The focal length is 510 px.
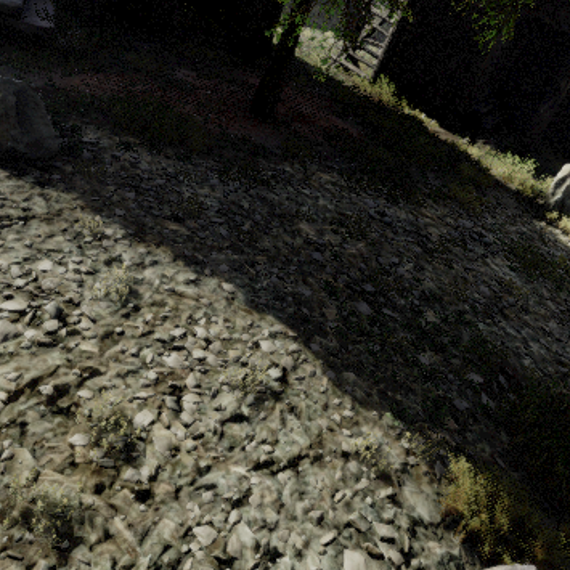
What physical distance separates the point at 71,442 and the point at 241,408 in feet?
4.77

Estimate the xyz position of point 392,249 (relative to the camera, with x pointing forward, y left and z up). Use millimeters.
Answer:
(8278, -1731, 610)

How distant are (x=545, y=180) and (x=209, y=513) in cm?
1417

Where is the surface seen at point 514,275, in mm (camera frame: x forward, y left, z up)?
(9208, -4090, 219)

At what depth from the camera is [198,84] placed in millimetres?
11300

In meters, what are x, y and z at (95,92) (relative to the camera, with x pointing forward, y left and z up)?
(9.05, 3.46, 3.54)

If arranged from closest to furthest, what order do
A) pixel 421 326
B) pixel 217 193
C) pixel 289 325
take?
pixel 289 325 < pixel 421 326 < pixel 217 193

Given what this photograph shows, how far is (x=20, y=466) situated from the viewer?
3662mm

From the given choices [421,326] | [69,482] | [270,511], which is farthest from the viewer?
[421,326]

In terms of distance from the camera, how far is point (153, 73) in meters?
10.6

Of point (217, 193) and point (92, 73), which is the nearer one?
point (217, 193)

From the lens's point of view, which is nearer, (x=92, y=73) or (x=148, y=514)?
(x=148, y=514)

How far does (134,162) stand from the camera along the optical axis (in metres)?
7.47

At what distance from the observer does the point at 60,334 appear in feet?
15.2

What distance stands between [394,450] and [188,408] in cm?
201

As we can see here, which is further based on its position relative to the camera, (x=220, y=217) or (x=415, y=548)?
(x=220, y=217)

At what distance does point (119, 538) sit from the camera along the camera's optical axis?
11.7 feet

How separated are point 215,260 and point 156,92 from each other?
17.7 feet

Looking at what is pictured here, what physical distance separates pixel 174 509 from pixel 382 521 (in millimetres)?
1733

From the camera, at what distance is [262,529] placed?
157 inches

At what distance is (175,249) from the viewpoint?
622 cm

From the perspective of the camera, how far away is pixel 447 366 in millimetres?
6351

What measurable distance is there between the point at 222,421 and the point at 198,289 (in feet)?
5.64
